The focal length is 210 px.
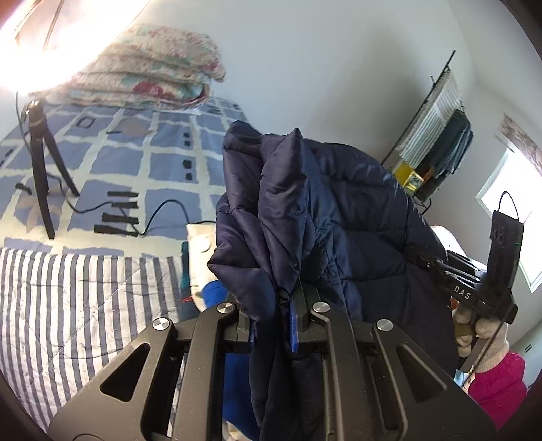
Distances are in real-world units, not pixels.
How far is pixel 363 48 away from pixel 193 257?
1504 mm

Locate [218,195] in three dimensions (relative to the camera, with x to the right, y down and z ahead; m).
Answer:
(-0.113, -0.044, 0.443)

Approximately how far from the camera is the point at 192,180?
0.440 metres

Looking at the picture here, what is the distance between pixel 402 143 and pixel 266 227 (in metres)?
1.761

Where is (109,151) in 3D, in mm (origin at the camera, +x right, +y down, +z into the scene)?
(-385, -154, 375)

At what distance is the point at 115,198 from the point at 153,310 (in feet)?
0.731

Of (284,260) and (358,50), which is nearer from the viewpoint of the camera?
(284,260)

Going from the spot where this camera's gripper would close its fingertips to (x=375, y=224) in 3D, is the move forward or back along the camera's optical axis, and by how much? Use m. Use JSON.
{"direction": "forward", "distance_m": 0.023}

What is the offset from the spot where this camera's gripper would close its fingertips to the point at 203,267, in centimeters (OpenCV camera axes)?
(-5.3, 0.7, 2.9)

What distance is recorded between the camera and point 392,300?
13.7 centimetres

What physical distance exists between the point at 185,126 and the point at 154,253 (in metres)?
0.497

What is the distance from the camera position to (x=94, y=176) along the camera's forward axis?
307 millimetres

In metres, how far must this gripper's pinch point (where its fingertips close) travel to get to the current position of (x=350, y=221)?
0.070

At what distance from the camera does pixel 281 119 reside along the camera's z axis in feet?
4.002

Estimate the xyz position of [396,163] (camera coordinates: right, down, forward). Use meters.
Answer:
(1.151, -0.474, 1.620)

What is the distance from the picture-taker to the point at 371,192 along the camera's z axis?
157mm

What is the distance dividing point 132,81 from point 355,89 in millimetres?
1319

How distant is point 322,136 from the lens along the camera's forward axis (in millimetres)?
1412

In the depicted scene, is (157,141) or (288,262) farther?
(157,141)

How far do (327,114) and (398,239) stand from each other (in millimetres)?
1357

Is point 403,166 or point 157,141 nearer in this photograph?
point 157,141

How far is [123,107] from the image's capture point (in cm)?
52.8

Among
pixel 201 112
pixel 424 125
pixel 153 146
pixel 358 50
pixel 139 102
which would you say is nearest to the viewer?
pixel 153 146

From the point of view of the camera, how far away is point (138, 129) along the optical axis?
48.5cm

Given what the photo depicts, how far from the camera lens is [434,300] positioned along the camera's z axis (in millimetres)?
125

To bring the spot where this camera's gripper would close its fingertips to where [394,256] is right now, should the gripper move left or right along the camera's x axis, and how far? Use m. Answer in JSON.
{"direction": "right", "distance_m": 0.103}

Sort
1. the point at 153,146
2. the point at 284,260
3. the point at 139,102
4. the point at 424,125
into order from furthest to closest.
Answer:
1. the point at 424,125
2. the point at 139,102
3. the point at 153,146
4. the point at 284,260
